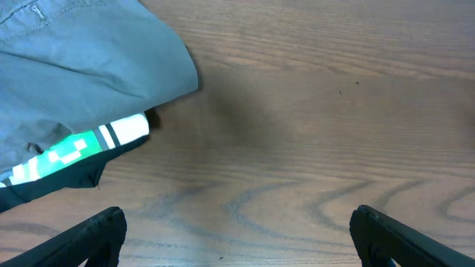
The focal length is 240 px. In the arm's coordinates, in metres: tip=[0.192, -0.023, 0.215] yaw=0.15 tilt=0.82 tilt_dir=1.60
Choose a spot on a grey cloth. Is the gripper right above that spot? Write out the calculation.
Grey cloth: pixel (96, 62)
Where the gripper would land: (215, 221)
Error right in the image ≈ -0.127 m
Error up in the image ≈ 0.145 m
Image right, in the arm's axes = (cos(yaw), sin(yaw)) = (cos(0.15), sin(0.15)) = (0.989, 0.149)
Image up, in the arm's axes = (-sin(yaw), cos(yaw)) = (-0.149, 0.989)
Move = error right × image right + error up × image up = -0.127 × (0.989, 0.149) + 0.145 × (-0.149, 0.989) = (-0.147, 0.124) m
Target = tip + move = (0.192, -0.023) + (-0.147, 0.124) = (0.045, 0.101) m
Length of the move = √((-0.147)² + 0.124²) = 0.192 m
Lined up (within 0.02 m)? 0.192 ≥ 0.02, so no
